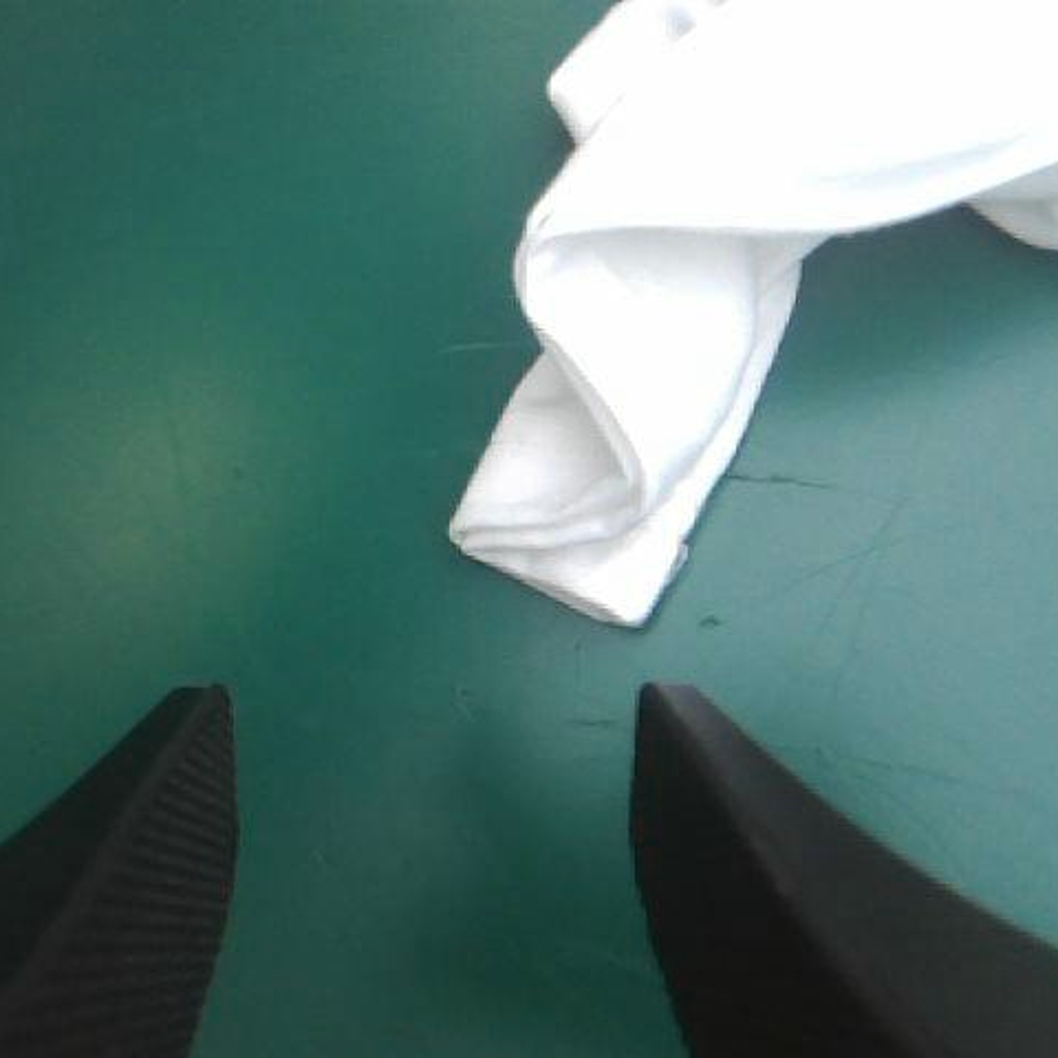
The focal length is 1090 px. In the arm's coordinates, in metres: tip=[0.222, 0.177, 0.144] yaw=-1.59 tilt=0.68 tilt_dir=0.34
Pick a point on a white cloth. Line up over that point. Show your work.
White cloth: at (746, 131)
Spot straight below the gripper: (520, 769)
Gap right in the image ≈ 0.040 m
Gap up in the image ≈ 0.088 m
Image right, in the arm's axes = (cos(yaw), sin(yaw)) = (cos(-1.59), sin(-1.59)) = (-0.019, -1.000)
Image up, in the arm's axes = (-sin(yaw), cos(yaw)) = (1.000, -0.019)
Move = gap right * image right + gap up * image up = 0.040 * (-0.019, -1.000) + 0.088 * (1.000, -0.019) = (0.087, -0.042) m
New position = tip + move = (0.222, 0.177) + (0.087, -0.042) = (0.309, 0.135) m
Distance to move = sqrt(0.087^2 + (-0.042)^2) = 0.097 m
Lined up already (within 0.02 m)? 0.097 >= 0.02, so no
